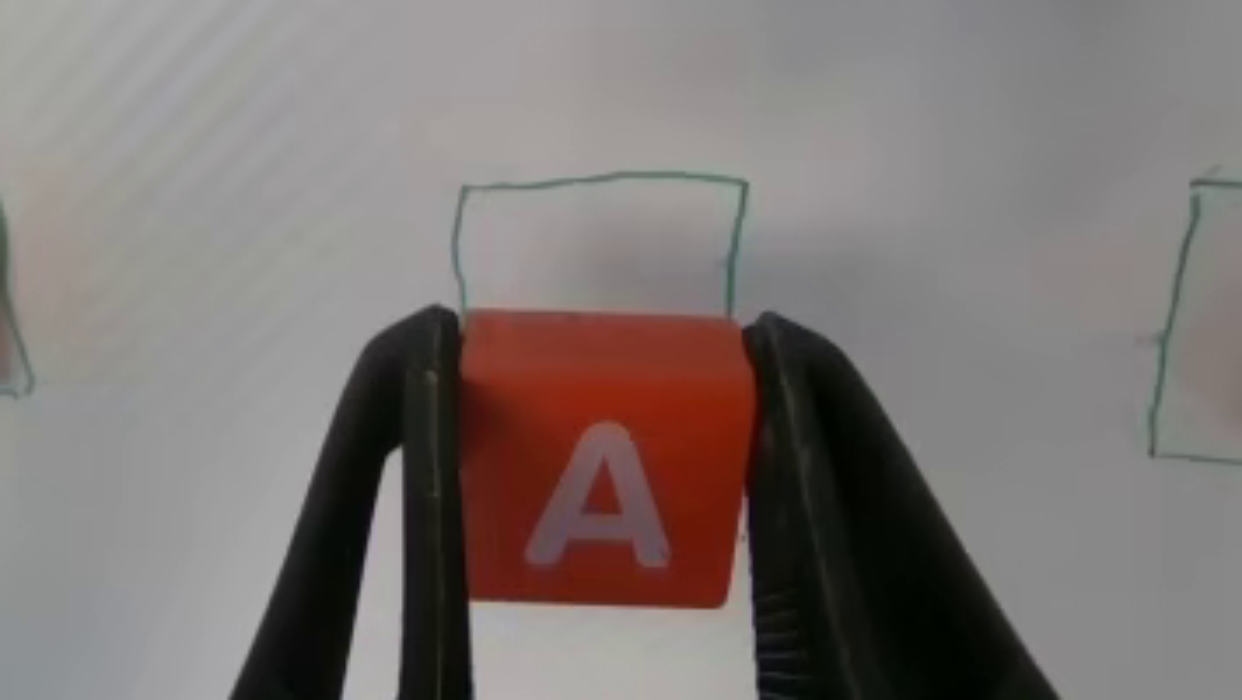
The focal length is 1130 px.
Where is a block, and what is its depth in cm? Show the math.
Pixel: (607, 400)
Endpoints: (599, 603), (609, 317)
Size in pixels = sqrt((609 - 599)^2 + (603 - 317)^2) = 286 px
Physical size ≈ 3.1 cm
Depth = focal length * physical size / size in pixels = 1130 * 3.1 / 286 = 12.2 cm
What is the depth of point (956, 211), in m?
0.166
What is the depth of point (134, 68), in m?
0.160
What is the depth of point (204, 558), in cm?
20.1
